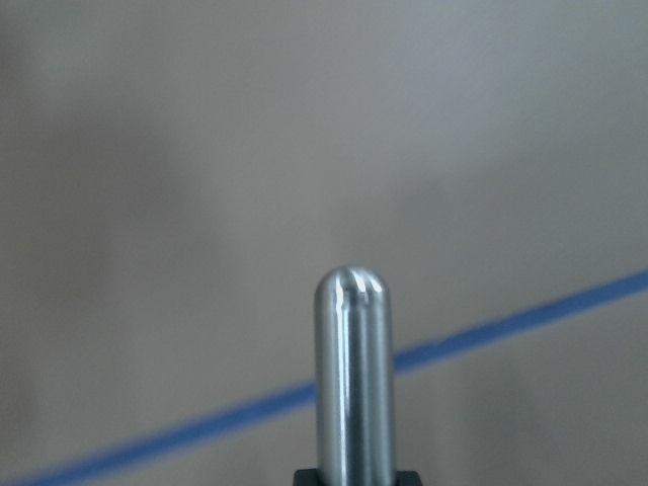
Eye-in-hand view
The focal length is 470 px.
Calculate the distance from the surface at 641,65 to the surface at 192,90. Answer: About 26.8 cm, straight-line.
Calculate the distance from the surface at 126,135 to the surface at 269,20. Answer: About 10.9 cm, straight-line.
Calculate the distance from the surface at 602,104 to the surface at 350,89. Answer: About 14.8 cm, straight-line.
From where the camera stands, is the surface at 350,89 or the surface at 32,444 closer? Answer: I'd say the surface at 32,444.
Estimate the camera's range to the surface at 192,90. Answer: 27.0 cm or so.
At what distance from the camera does the surface at 126,135 appear? Answer: About 26.2 cm.
What is the depth value of the surface at 602,104? Answer: Close to 27.6 cm.
